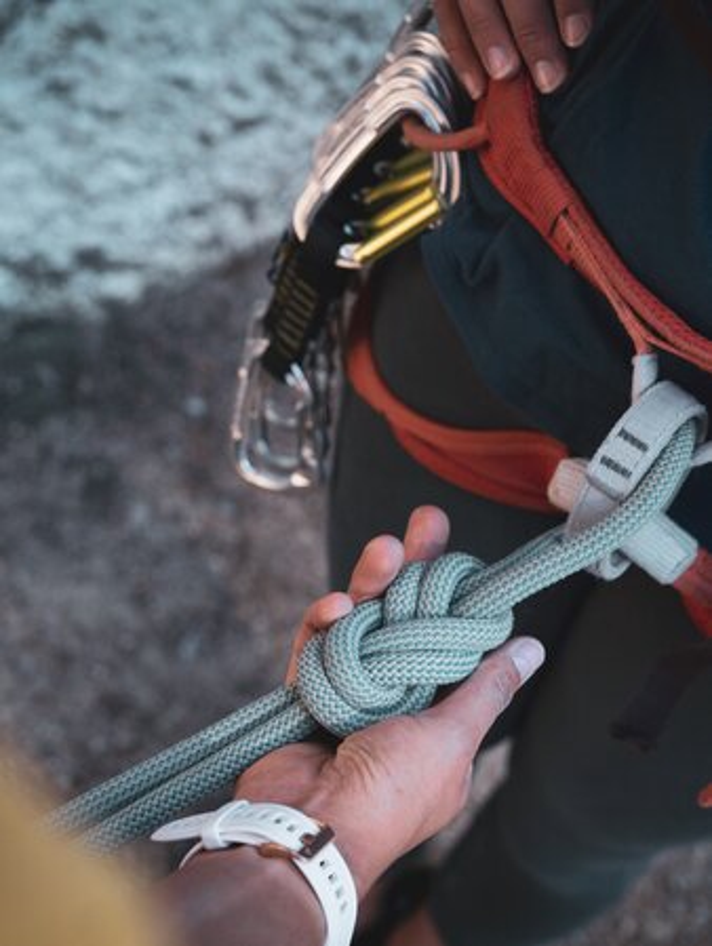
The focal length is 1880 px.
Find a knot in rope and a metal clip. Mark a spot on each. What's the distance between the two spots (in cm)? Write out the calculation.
Knot in rope: at (399, 647), depth ≈ 78.3 cm
Metal clip: at (274, 422), depth ≈ 120.5 cm
Offset in the image plane ≈ 12.6 cm
Depth offset = 120.5 − 78.3 = 42.2 cm
Straight-line distance = √(offset in the image plane² + depth offset²) = √(12.6² + 42.2²) = 44.0 cm
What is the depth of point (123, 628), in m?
1.40
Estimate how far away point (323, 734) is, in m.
0.79
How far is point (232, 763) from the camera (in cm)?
77.2
